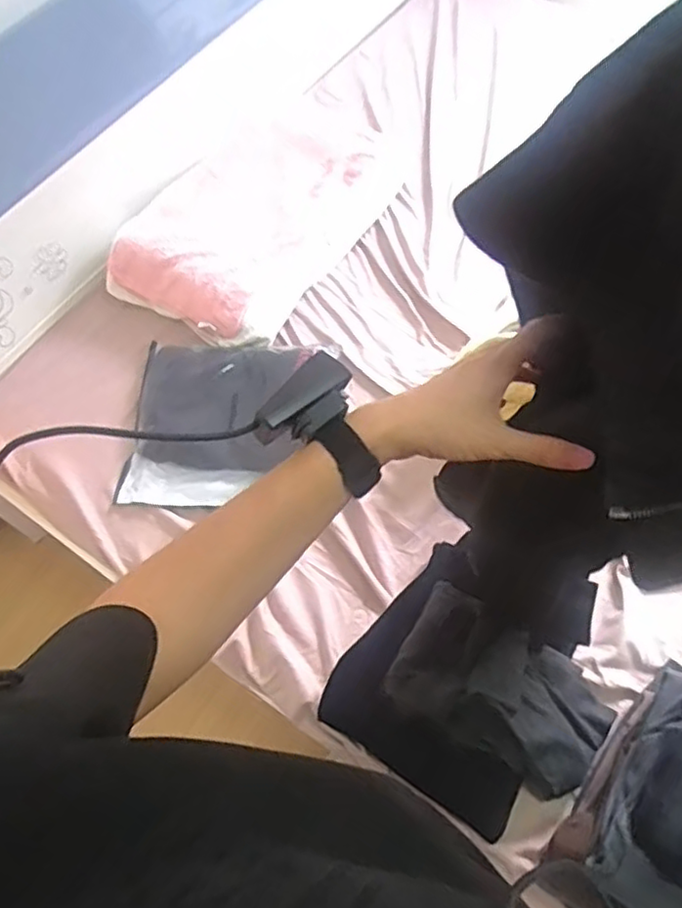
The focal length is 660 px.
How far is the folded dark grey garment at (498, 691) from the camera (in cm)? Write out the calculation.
Endpoints: (406, 636), (595, 755)
Actual size ≈ 31.8 cm
Apparent size = √((595 − 406)² + (755 − 636)²) = 223 px
Depth = focal length × actual size ÷ apparent size = 660 × 31.8 ÷ 223 = 94.1 cm
